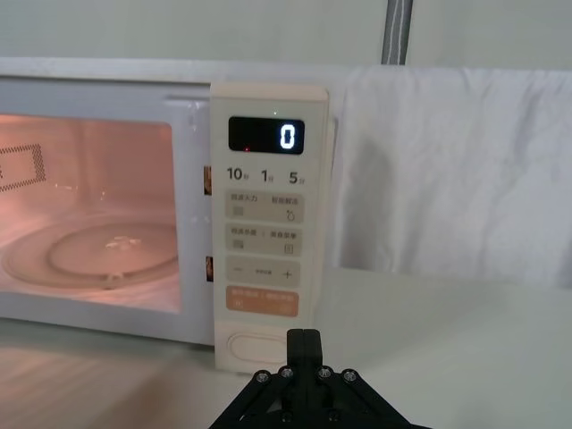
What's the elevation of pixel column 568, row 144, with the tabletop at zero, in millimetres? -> 197 mm.
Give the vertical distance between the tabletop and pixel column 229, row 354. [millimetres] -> 32 mm.
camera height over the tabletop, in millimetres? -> 243 mm.
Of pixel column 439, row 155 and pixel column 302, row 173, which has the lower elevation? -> Pixel column 439, row 155.
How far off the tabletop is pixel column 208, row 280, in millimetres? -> 98 mm.
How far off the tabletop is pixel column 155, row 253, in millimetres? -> 46 mm.
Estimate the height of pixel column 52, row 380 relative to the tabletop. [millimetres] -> 0 mm.
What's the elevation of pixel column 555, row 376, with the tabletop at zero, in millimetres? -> 0 mm.
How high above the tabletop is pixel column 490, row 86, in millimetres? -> 270 mm.
